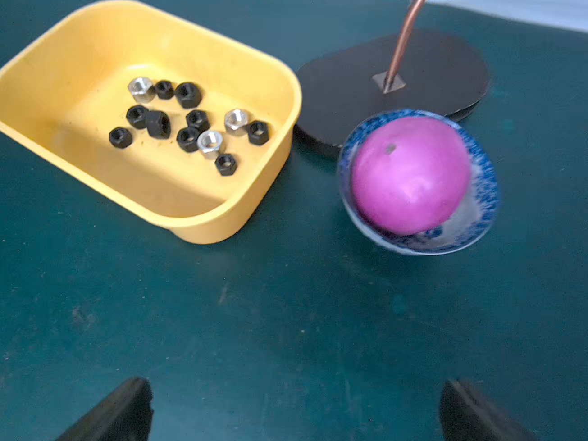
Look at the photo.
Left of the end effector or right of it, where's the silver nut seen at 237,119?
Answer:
Left.
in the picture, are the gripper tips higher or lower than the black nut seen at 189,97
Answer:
Lower.
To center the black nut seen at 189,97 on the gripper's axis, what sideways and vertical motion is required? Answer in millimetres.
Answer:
Left 105 millimetres and up 59 millimetres.
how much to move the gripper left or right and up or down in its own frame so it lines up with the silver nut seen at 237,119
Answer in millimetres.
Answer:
Left 55 millimetres and up 40 millimetres.
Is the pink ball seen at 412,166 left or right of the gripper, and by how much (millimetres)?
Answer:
Right 82 millimetres.
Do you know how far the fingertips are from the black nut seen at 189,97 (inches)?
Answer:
11.8 inches.
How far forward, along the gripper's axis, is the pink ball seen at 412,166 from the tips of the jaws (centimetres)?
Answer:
13.7 centimetres.
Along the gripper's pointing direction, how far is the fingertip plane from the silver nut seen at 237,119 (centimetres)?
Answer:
26.4 centimetres.
